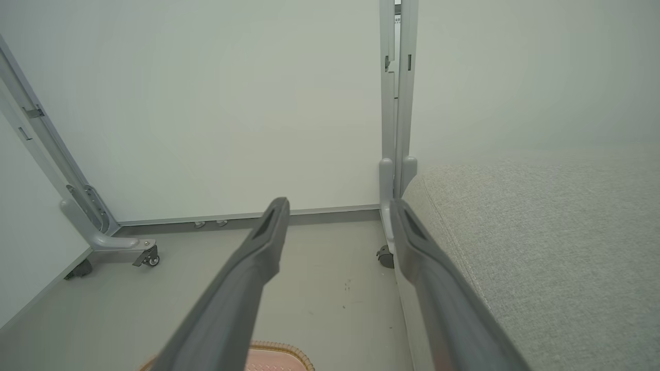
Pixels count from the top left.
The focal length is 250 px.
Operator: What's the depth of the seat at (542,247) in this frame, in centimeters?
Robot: 25.0 centimeters from the camera.
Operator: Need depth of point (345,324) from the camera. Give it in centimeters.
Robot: 56.6 centimeters from the camera.
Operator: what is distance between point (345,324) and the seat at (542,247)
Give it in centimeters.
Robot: I'd say 44.3 centimeters.
